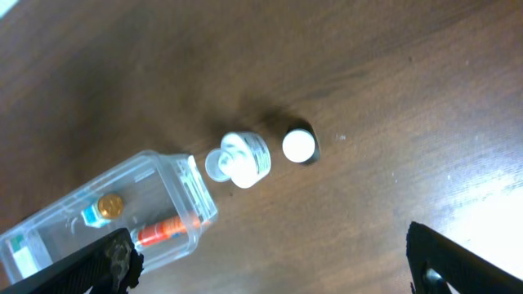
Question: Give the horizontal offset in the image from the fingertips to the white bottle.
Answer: 2.3 centimeters to the left

